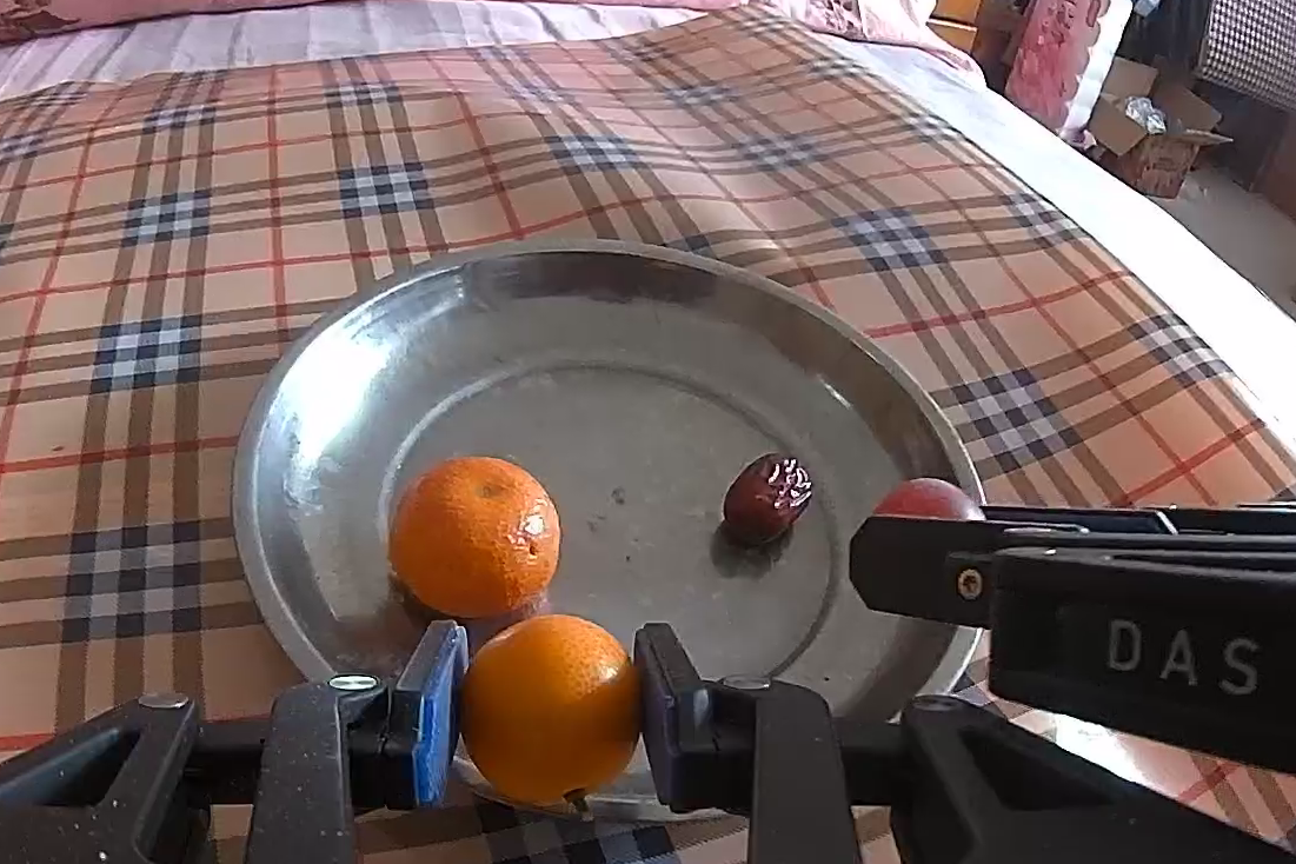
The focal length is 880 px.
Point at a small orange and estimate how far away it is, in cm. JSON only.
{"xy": [551, 705], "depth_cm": 12.6}
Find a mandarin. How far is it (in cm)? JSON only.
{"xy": [474, 552], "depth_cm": 20.8}
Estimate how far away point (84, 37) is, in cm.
59.7
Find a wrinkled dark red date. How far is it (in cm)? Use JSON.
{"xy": [768, 498], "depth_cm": 24.5}
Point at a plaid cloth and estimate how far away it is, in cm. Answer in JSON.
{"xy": [19, 300], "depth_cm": 29.9}
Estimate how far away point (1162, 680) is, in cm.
7.6
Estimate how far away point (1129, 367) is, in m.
0.298
